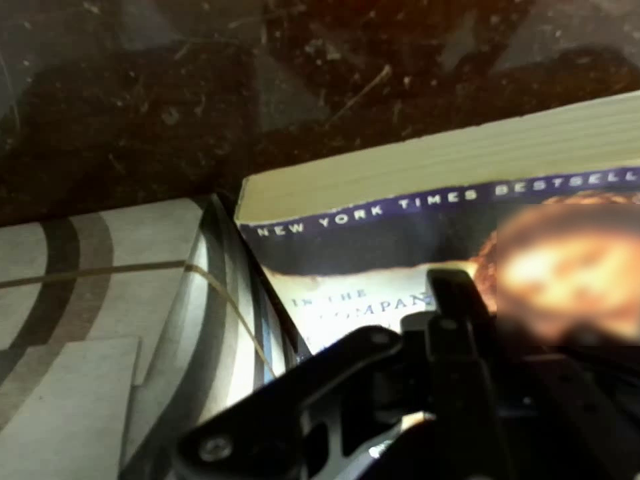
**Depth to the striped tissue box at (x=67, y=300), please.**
~5.9 in

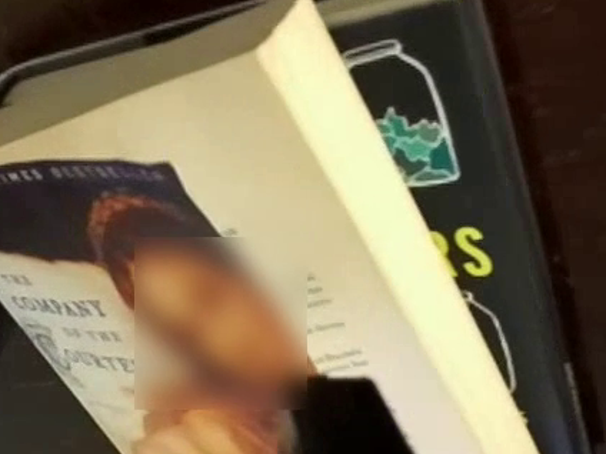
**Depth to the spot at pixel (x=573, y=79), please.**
~12.0 in

